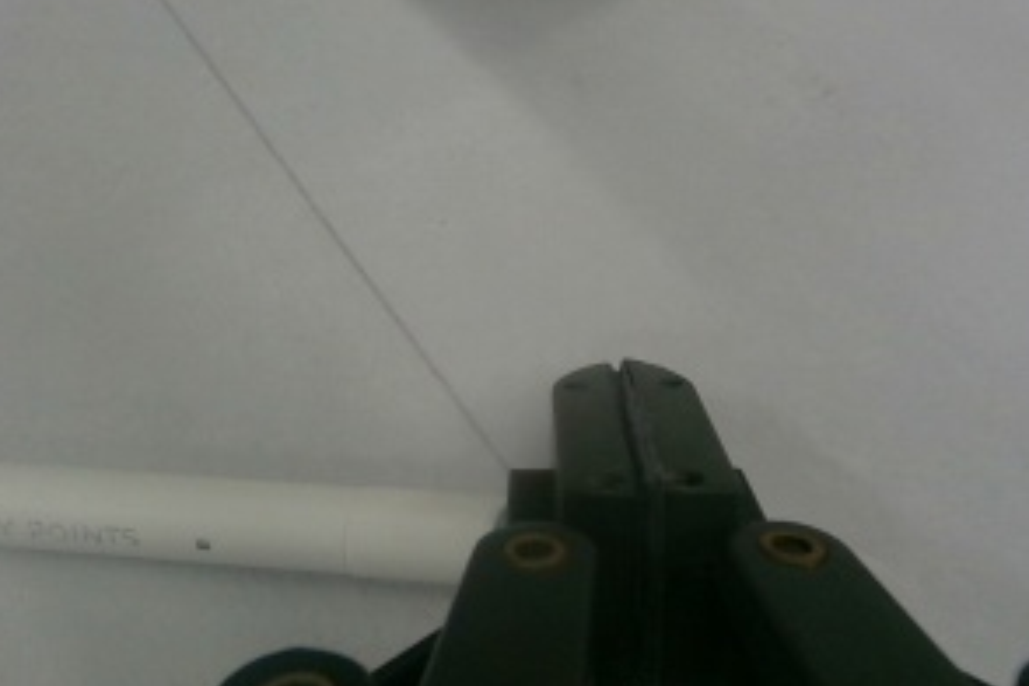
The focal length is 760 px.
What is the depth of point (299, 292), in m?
0.132
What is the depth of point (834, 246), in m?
0.128
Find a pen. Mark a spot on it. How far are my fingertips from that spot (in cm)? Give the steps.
Where the fingertips would meet: at (608, 428), depth ≈ 11.2 cm
Pen: at (138, 523), depth ≈ 11.2 cm
Ahead = object depth − fingertip depth = 11.2 − 11.2 = 0.0 cm
Right of the fingertips ≈ -6.9 cm
Down from the fingertips ≈ 1.4 cm
Straight-line distance = √(ahead² + right² + down²) = √(0.0² + (-6.9)² + 1.4²) = 7.0 cm
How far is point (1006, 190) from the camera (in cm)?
12.9
